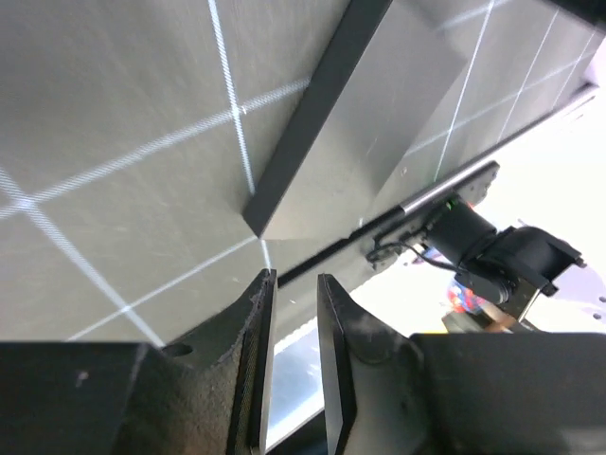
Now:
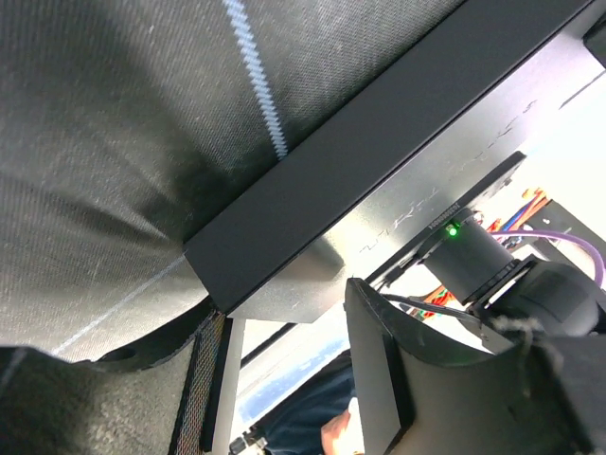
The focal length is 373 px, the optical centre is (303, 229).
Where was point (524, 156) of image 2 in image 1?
[497, 165]
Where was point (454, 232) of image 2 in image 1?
[450, 208]
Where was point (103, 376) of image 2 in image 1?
on the gripper
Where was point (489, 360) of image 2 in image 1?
on the gripper
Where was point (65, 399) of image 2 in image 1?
on the gripper
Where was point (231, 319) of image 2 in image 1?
on the gripper
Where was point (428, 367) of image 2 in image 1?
on the gripper
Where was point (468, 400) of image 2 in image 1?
on the gripper
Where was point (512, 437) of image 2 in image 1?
on the gripper
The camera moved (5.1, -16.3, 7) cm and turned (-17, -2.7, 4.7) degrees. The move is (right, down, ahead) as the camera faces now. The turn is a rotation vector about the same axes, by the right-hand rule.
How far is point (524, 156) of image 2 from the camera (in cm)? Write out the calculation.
In image 1: (497, 165)
Lens distortion: small
Corrected for the turn = (497, 165) rotated by (17, 2.7, -4.7) degrees = (532, 18)
Shift in y = 18 - 156 = -138 px
Pixels from centre = 18 - 229 = -211 px
Depth = (focal length * move down - pixels from centre * move ahead) / shift = (373 * (-16.3) - (-211) * 7) / (-138) = (-6079.9 - (-1477)) / (-138) = -4602.9 / (-138) = 33.4 cm
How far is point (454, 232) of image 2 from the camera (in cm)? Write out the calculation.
In image 1: (450, 208)
Lens distortion: small
Corrected for the turn = (450, 208) rotated by (17, 2.7, -4.7) degrees = (475, 76)
Shift in y = 76 - 232 = -156 px
Pixels from centre = 76 - 229 = -153 px
Depth = (focal length * move down - pixels from centre * move ahead) / shift = (373 * (-16.3) - (-153) * 7) / (-156) = (-6079.9 - (-1071)) / (-156) = -5008.9 / (-156) = 32.1 cm
